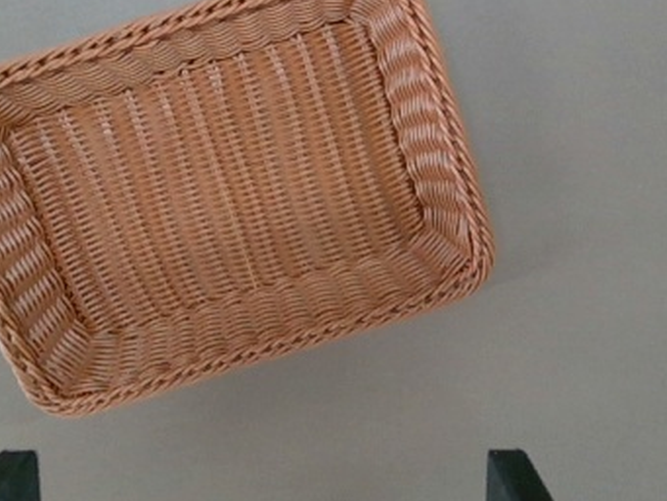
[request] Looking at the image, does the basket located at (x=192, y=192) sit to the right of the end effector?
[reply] no
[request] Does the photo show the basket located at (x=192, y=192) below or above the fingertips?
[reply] Above.
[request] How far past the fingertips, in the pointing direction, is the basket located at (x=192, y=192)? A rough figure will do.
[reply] About 16 inches.
